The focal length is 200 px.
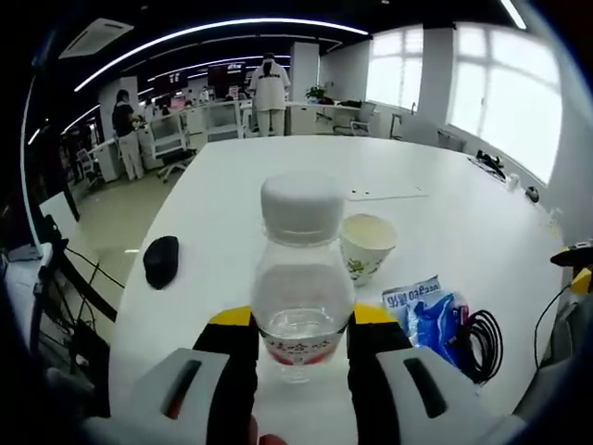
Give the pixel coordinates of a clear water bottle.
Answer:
(302, 277)

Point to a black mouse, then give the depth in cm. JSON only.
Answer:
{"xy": [160, 260], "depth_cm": 23.1}

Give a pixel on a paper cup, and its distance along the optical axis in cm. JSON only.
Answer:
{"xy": [367, 245], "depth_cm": 20.9}

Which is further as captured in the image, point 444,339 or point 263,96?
point 263,96

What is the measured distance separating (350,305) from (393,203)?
0.398 meters

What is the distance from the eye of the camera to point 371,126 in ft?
9.001

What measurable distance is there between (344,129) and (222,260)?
306.6 cm

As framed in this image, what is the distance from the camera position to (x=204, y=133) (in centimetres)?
195.7

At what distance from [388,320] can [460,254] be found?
34.8 cm

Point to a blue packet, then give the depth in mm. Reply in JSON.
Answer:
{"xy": [428, 316], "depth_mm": 183}

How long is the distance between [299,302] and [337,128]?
10.589ft

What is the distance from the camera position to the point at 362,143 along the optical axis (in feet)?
2.775

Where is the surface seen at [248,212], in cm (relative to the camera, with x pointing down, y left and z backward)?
(-1.7, 10.7, -37.8)

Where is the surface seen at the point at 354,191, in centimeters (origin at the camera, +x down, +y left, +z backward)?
(-7.3, -12.7, -46.2)

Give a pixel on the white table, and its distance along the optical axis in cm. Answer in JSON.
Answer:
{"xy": [259, 176], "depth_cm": 50.8}

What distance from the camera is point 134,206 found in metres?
1.705

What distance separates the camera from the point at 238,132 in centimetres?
203.1

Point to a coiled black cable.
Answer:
[483, 335]

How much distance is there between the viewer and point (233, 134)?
2049mm

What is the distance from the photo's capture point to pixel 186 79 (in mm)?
1997

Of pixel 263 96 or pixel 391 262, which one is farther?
pixel 263 96

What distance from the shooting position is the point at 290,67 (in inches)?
164.08

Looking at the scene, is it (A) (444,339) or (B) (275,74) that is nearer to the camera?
(A) (444,339)
